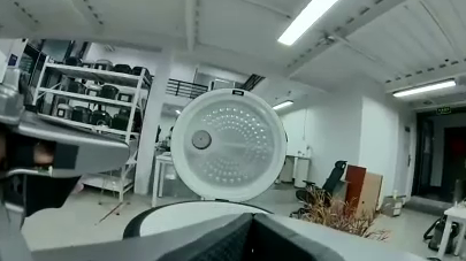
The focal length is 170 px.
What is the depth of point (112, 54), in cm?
496.0
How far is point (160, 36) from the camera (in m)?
2.72
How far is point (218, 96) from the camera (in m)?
0.40
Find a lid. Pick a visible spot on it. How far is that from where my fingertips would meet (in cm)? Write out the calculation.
Where the fingertips would meet: pixel (246, 211), depth ≈ 10.7 cm
Lid: pixel (228, 145), depth ≈ 40.0 cm
Forward = object depth - fingertip depth = 40.0 - 10.7 = 29.3 cm
Right of the fingertips ≈ -6.0 cm
Down from the fingertips ≈ -1.6 cm
Straight-line distance = √(forward² + right² + down²) = √(29.3² + (-6.0)² + (-1.6)²) = 30.0 cm
